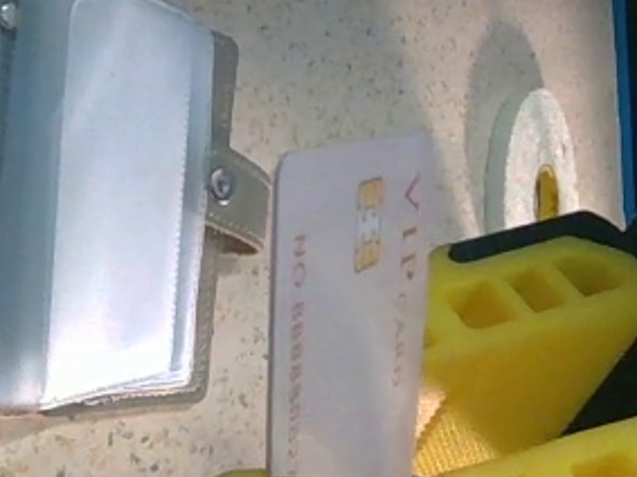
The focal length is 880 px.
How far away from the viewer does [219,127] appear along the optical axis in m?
0.243

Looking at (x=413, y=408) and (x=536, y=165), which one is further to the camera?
(x=536, y=165)

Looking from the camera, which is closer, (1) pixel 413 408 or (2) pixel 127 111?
(1) pixel 413 408

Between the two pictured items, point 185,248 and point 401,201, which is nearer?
point 401,201

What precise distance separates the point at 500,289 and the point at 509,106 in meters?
0.309

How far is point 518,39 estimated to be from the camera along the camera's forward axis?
472 millimetres

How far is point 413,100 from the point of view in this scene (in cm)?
36.5

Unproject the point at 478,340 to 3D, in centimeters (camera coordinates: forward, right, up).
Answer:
(14.6, 2.6, -1.7)

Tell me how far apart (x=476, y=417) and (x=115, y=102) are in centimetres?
10.6

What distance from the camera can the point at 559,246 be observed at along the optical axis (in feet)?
0.552

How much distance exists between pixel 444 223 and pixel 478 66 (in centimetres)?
8.5

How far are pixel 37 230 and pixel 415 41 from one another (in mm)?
222

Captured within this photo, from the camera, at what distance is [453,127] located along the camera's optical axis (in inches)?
15.68

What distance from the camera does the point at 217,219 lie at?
0.239m

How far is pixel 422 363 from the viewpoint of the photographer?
129 millimetres

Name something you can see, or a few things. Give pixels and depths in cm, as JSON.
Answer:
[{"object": "pale plastic VIP card", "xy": [350, 309], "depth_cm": 10.9}]

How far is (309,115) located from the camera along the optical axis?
0.298 meters

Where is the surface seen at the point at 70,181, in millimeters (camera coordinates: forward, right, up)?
(192, -55, 13)
